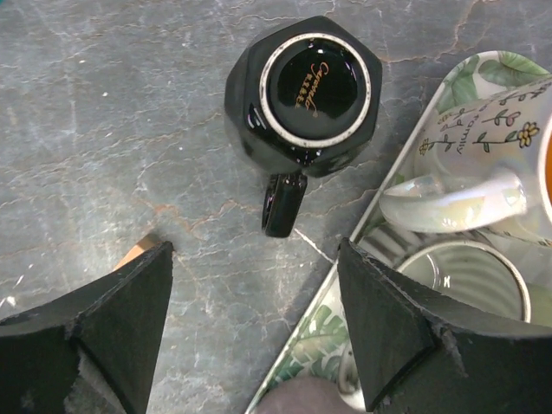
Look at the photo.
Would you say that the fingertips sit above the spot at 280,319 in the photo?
Yes.
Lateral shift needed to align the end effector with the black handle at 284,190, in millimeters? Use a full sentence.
Compared with the fingertips, the black handle at 284,190 sits off to the side by 15 mm to the right.
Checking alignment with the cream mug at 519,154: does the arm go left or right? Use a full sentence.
In this image, the cream mug at 519,154 sits on the gripper's right.
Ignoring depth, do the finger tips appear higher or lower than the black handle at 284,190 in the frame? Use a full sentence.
The finger tips are lower in the frame.
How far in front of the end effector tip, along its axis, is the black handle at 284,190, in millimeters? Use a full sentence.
The along-axis distance from the fingertips to the black handle at 284,190 works out to 49 mm.
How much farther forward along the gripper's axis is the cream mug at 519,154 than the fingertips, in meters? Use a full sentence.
Ignoring sideways offset, the cream mug at 519,154 is ahead of the fingertips along the approach axis by 0.038 m.
